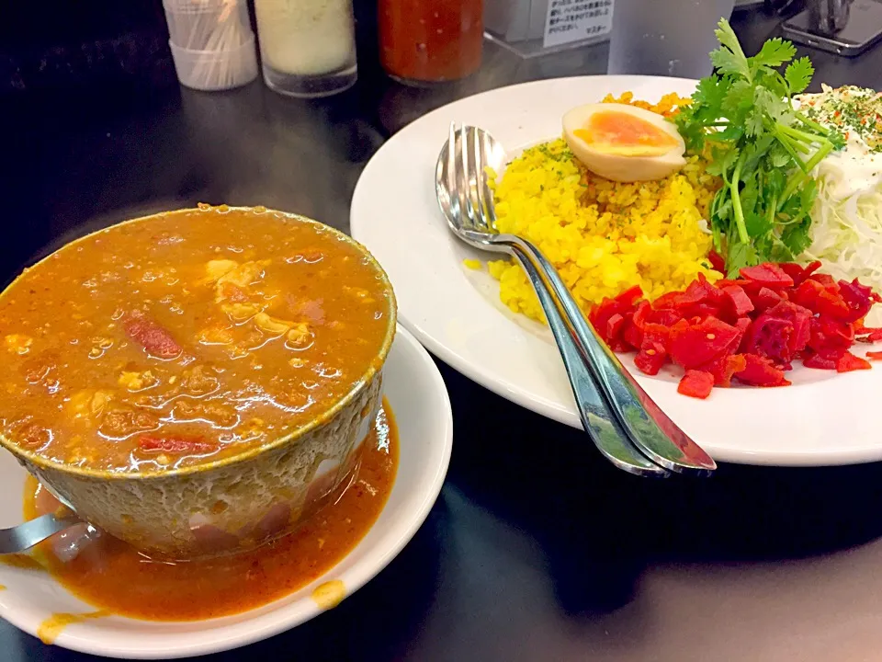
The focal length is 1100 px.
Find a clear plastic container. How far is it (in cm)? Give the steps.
Pixel: (216, 66)
Opposite edges: (175, 68), (256, 64)
Size in pixels = √((256 − 175)² + (68 − 64)²) = 81 px
True size ≈ 4.6 cm
Distance from the camera = focal length × true size / size in pixels = 1100 × 4.6 / 81 = 62.5 cm
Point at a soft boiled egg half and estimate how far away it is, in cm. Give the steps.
Pixel: (624, 142)
Opposite edges: (563, 126), (684, 159)
Size in pixels = √((684 − 563)² + (159 − 126)²) = 125 px
True size ≈ 5.5 cm
Distance from the camera = focal length × true size / size in pixels = 1100 × 5.5 / 125 = 48.4 cm
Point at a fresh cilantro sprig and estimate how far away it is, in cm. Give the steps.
Pixel: (757, 150)
Opposite edges: (728, 21), (766, 260)
Size in pixels = √((766 − 728)² + (260 − 21)²) = 242 px
True size ≈ 10.4 cm
Distance from the camera = focal length × true size / size in pixels = 1100 × 10.4 / 242 = 47.3 cm
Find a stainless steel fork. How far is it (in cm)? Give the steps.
Pixel: (568, 325)
Opposite edges: (444, 146), (667, 472)
Size in pixels = √((667 − 444)² + (472 − 146)²) = 395 px
True size ≈ 13.3 cm
Distance from the camera = focal length × true size / size in pixels = 1100 × 13.3 / 395 = 37.0 cm
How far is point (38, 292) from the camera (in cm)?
32.7
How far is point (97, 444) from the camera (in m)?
0.295
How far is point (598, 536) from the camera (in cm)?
35.7
